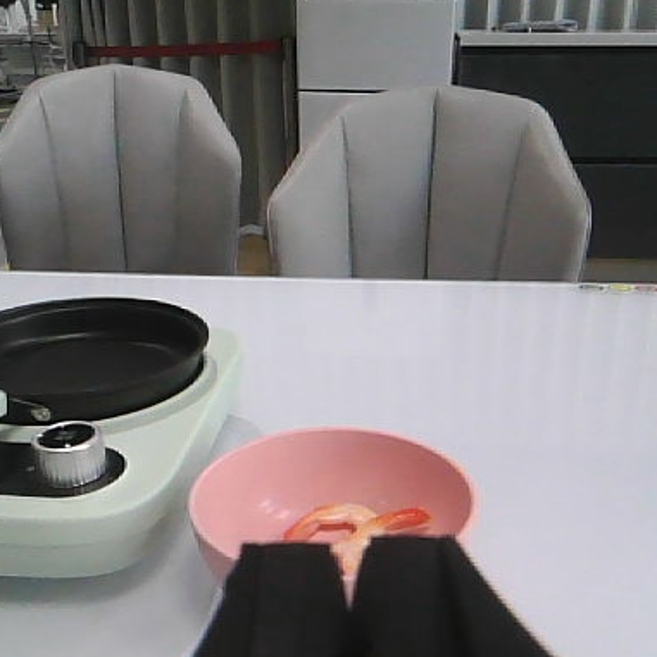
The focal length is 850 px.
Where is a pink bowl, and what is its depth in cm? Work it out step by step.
Position in the image: (275, 478)
Edges: (192, 517), (459, 467)
Size in the image = √((459 − 192)² + (517 − 467)²) = 272 px
Physical size ≈ 13.3 cm
Distance = focal length × physical size / size in the image = 850 × 13.3 / 272 = 41.6 cm
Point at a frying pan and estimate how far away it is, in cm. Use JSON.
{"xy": [95, 357], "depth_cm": 55.7}
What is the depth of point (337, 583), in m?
0.104
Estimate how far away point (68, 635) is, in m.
0.391
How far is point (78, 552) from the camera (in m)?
0.383
